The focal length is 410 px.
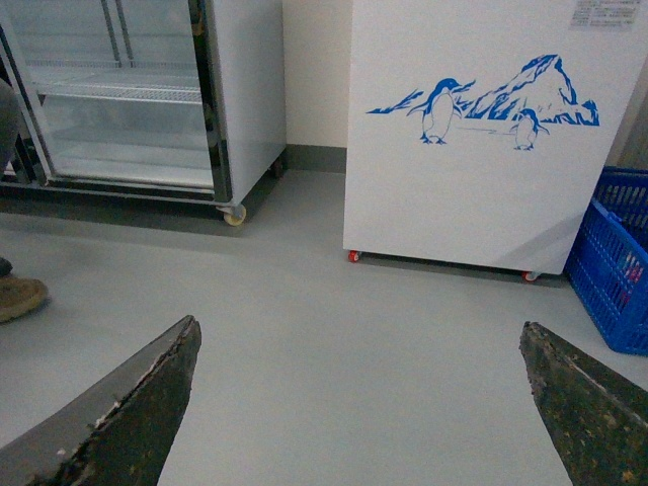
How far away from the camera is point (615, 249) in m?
0.76

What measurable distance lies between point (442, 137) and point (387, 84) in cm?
15.0

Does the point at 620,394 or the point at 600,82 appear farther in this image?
the point at 600,82

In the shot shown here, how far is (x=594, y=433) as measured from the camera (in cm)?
7.6

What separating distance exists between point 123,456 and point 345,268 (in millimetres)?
945

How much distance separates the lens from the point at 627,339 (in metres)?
0.72

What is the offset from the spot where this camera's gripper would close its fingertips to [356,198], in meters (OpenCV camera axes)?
(0.065, -0.132, 0.800)

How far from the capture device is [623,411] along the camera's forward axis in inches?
2.75

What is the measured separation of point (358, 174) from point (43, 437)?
2.757ft

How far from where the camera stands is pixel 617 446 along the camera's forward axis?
0.234ft

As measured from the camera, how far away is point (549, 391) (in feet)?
0.29

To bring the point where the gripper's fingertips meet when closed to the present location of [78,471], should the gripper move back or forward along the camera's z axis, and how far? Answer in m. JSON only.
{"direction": "back", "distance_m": 0.043}

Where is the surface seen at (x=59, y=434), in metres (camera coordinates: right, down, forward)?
(-0.041, 0.029, 0.062)

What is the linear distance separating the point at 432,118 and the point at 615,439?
782mm

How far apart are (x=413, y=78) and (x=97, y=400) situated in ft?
2.60

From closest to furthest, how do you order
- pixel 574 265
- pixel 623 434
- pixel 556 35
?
pixel 623 434 < pixel 556 35 < pixel 574 265

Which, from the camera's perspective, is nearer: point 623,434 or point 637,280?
point 623,434

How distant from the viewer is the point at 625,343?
0.72 m

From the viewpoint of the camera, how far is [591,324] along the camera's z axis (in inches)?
33.52

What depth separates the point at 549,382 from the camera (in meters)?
0.09

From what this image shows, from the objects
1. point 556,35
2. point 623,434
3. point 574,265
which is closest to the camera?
point 623,434

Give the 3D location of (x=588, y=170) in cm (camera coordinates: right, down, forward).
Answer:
(51.3, -15.1, 77.5)

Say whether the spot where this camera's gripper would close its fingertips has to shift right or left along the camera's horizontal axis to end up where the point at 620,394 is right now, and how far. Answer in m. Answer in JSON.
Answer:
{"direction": "right", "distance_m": 0.045}

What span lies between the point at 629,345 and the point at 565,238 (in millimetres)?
239

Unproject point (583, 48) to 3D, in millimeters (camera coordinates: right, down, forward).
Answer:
(439, -339, 675)

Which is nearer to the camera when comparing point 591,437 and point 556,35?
point 591,437

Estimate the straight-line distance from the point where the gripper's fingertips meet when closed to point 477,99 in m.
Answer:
0.76
